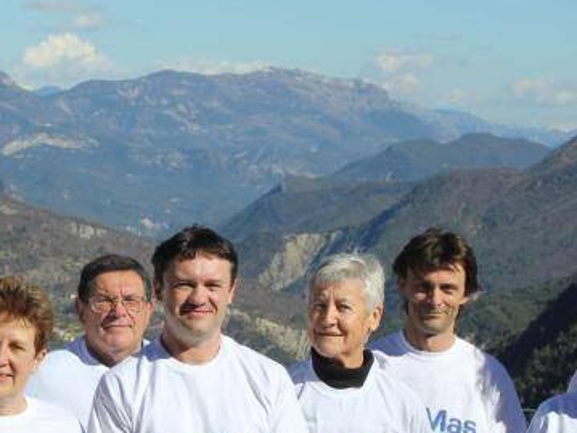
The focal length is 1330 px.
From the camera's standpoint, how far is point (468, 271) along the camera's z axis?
4.55m

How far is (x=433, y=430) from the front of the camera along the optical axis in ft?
14.4

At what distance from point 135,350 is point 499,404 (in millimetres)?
1239

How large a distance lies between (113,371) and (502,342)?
70073 mm

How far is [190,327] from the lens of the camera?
3.80m

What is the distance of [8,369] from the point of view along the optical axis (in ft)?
11.9

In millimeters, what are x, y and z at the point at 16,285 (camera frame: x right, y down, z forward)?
(-775, 196, 3737)

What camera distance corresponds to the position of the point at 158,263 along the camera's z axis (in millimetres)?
3948

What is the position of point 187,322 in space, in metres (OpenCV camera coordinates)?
(-0.29, 0.31, 3.80)

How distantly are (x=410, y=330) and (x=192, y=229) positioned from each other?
40.7 inches

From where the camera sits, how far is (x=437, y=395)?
4448 mm

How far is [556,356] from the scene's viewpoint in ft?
159

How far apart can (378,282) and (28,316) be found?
114 cm

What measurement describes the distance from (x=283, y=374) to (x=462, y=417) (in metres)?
0.83

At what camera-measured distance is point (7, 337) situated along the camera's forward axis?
3.63 meters

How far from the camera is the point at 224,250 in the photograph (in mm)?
3869

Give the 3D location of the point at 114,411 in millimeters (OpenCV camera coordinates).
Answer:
(-494, 555, 3740)
